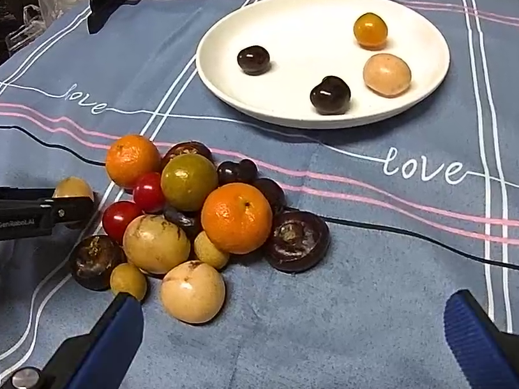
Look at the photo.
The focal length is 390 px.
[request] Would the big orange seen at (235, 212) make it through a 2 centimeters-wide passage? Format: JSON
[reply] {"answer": false}
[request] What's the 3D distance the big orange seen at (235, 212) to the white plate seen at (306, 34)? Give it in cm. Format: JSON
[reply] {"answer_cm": 28.2}
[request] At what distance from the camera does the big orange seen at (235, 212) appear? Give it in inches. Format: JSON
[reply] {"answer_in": 9.2}
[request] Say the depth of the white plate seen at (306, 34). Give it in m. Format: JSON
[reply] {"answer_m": 0.433}
